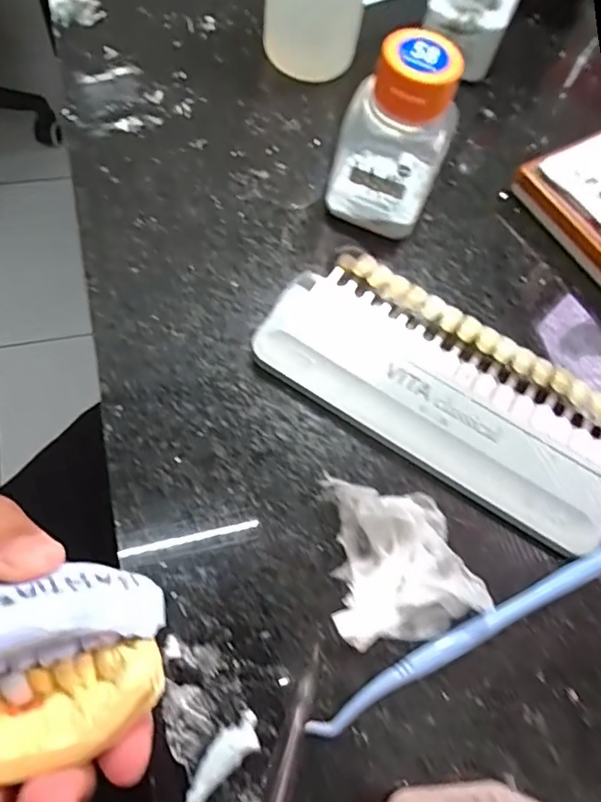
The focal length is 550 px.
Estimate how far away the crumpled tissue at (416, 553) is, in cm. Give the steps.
Opposite edges: (361, 485), (361, 652)
True span ≈ 5.6 cm
Apparent span = 652 − 485 = 167 px
Distance = focal length × true span / apparent span = 550 × 5.6 / 167 = 18.4 cm
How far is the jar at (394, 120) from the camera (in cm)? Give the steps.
Opposite edges: (438, 33), (355, 226)
True span ≈ 8.5 cm
Apparent span = √((438 − 355)² + (226 − 33)²) = 210 px
Distance = focal length × true span / apparent span = 550 × 8.5 / 210 = 22.3 cm
